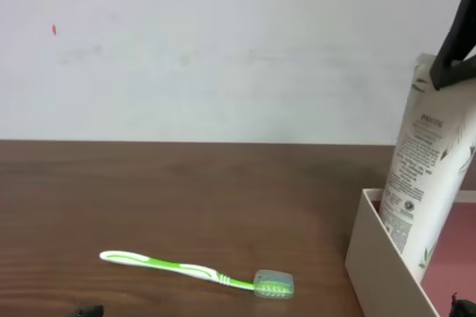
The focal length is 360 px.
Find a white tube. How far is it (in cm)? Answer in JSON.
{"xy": [448, 113], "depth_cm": 23.3}
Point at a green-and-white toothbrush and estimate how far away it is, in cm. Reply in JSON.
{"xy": [272, 286], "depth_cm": 31.9}
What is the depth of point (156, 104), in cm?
56.7
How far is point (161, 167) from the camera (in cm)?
52.3
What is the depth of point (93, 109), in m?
0.559
